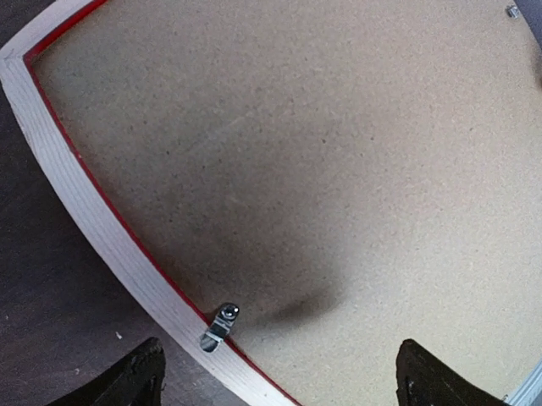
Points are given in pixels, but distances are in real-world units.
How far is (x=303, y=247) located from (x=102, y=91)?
11.0 centimetres

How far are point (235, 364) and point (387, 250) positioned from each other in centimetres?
8.7

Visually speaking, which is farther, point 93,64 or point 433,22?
point 433,22

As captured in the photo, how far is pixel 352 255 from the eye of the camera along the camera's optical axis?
0.122 metres

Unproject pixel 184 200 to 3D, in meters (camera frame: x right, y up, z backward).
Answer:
(-0.037, 0.004, -0.109)

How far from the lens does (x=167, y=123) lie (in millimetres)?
105

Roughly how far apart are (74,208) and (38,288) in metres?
0.052

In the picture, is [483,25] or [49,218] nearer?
[49,218]

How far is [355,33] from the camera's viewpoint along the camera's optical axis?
0.112 m

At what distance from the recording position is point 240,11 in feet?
0.339

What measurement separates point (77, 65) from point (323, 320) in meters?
0.163

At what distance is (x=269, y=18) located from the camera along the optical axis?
10.6 centimetres

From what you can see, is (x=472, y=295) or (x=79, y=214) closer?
(x=79, y=214)

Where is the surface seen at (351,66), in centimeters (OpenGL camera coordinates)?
(3.3, 6.5, -11.3)

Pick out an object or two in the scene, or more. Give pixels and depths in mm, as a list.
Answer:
- backing board (296, 279): 119 mm

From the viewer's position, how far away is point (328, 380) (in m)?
0.128

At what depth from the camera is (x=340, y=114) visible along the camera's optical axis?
0.377 feet

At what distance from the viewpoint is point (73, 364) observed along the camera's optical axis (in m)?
0.109
